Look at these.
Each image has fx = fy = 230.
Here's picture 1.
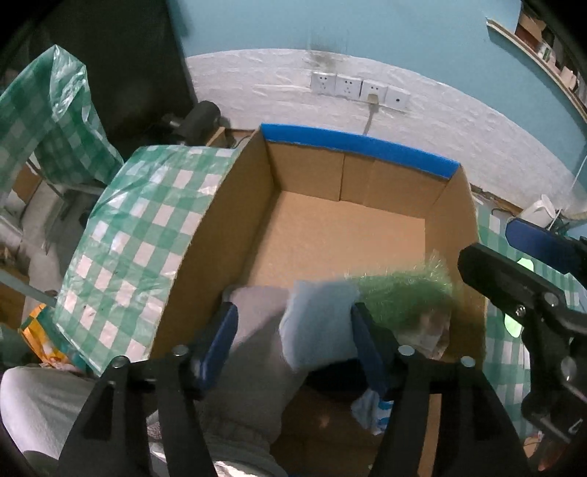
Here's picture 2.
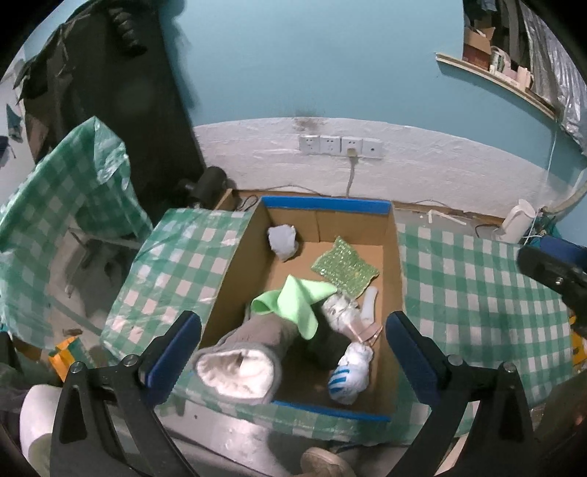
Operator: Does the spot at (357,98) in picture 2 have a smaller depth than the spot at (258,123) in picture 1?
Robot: Yes.
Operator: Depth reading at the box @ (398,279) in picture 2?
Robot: Around 256 mm.
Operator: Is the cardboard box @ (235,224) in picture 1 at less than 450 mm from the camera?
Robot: Yes.
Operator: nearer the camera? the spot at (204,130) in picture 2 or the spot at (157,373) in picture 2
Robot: The spot at (157,373) in picture 2.
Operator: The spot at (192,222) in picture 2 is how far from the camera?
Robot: Around 516 mm.
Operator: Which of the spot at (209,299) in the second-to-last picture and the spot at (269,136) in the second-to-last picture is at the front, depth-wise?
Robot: The spot at (209,299) in the second-to-last picture.
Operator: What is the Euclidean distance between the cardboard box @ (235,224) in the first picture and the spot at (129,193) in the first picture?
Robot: Around 263 mm.
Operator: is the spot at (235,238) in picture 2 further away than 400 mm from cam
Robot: Yes.
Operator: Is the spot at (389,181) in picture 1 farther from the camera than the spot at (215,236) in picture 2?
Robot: No.
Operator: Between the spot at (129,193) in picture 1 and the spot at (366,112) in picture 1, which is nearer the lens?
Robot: The spot at (129,193) in picture 1.
